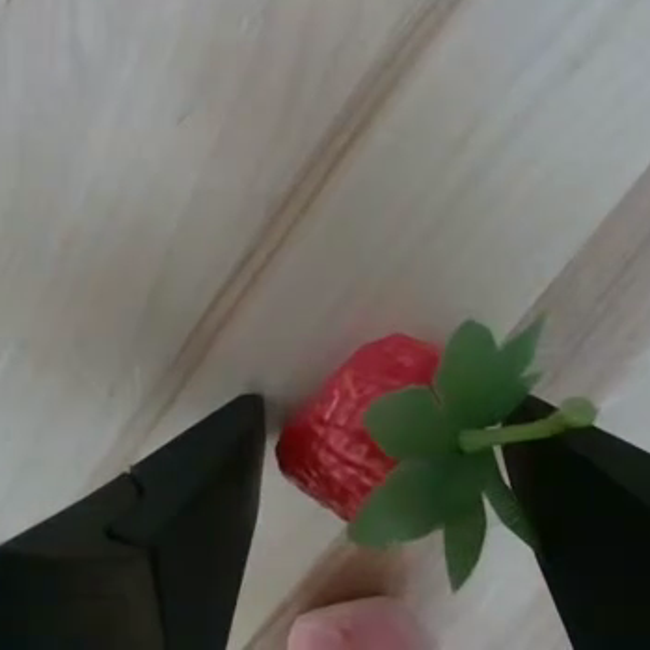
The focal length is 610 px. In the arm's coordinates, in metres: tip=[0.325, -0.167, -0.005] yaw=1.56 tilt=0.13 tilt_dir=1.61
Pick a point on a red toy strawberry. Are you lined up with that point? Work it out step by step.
Red toy strawberry: pixel (354, 425)
Spot straight below the gripper: (386, 425)
Gap right in the image ≈ -0.008 m
Gap up in the image ≈ 0.006 m
Image right, in the arm's axes = (cos(yaw), sin(yaw)) = (cos(1.56), sin(1.56)) = (0.011, 1.000)
Image up, in the arm's axes = (-sin(yaw), cos(yaw)) = (-1.000, 0.011)
Move = gap right × image right + gap up × image up = -0.008 × (0.011, 1.000) + 0.006 × (-1.000, 0.011) = (-0.006, -0.008) m
New position = tip + move = (0.325, -0.167) + (-0.006, -0.008) = (0.319, -0.175) m
Distance to move = √((-0.006)² + (-0.008)²) = 0.010 m
Lined up (within 0.02 m)? 0.010 < 0.02, so yes
